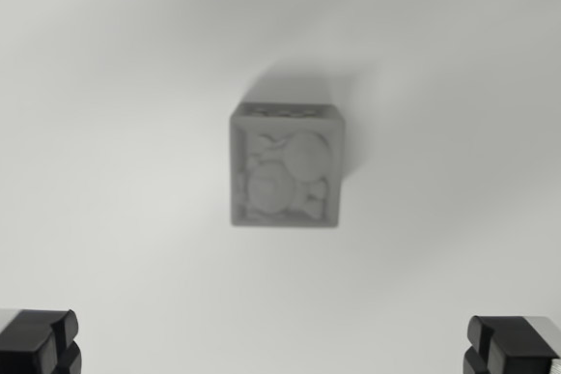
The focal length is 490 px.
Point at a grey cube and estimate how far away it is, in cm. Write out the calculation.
Pixel: (287, 146)
Opposite edges: (231, 163), (342, 166)
Size in pixels = sqrt((342 - 231)**2 + (166 - 163)**2) = 111 px
Physical size ~ 5.3 cm
Distance = focal length * physical size / size in pixels = 490 * 5.3 / 111 = 23.4 cm
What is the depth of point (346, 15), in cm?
26.0
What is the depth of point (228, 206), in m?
0.29
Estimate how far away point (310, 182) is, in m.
0.24
